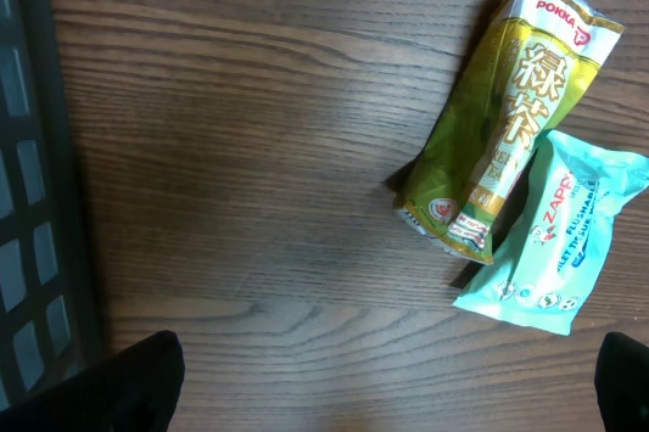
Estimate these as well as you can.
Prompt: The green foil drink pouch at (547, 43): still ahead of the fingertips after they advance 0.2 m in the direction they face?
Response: nope

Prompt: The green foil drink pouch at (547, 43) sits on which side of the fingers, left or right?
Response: right

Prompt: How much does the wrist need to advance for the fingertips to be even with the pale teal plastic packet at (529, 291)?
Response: 118 mm

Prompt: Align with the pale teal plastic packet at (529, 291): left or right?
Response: right

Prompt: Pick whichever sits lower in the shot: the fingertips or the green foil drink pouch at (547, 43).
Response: the fingertips

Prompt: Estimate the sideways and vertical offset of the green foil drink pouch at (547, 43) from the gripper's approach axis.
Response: right by 73 mm, up by 64 mm

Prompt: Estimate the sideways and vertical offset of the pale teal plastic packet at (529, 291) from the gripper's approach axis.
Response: right by 87 mm, down by 71 mm

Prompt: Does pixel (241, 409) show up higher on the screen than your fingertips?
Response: nope

